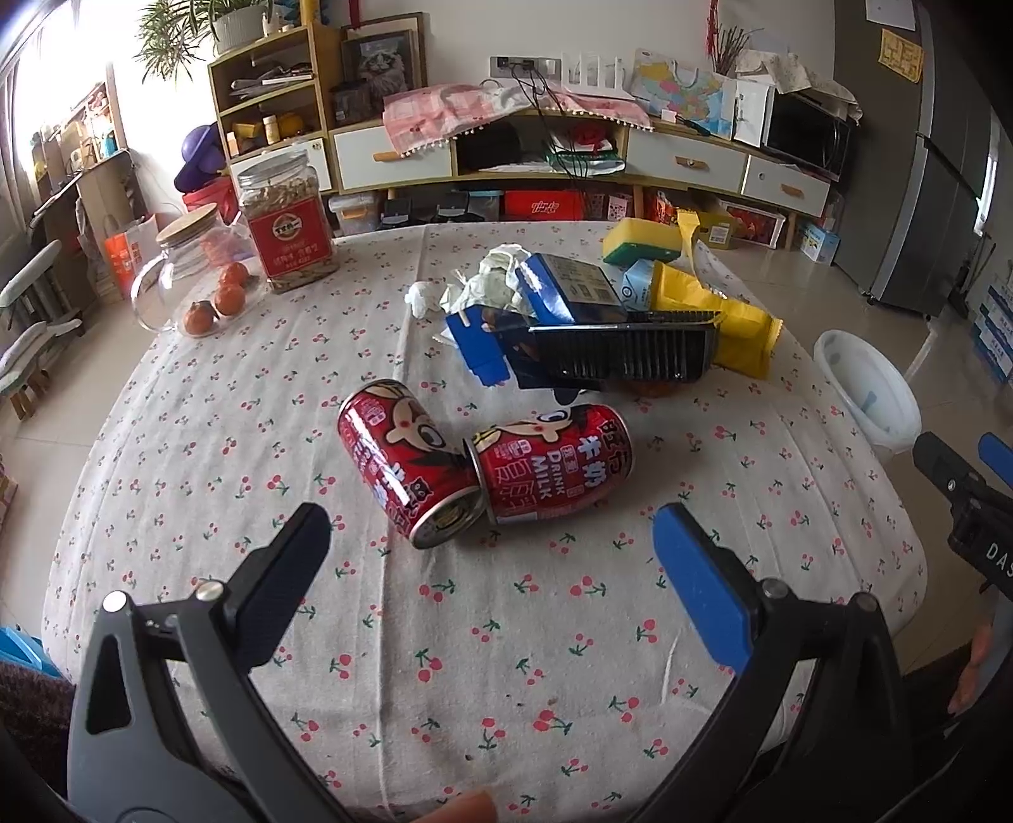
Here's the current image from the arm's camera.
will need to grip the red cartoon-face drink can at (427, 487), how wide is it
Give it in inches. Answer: about 1.8 inches
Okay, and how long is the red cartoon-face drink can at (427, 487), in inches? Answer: about 3.7 inches
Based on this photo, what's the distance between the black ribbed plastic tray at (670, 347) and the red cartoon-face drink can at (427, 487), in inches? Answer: about 5.5 inches
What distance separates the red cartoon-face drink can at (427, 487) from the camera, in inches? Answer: about 6.8 inches
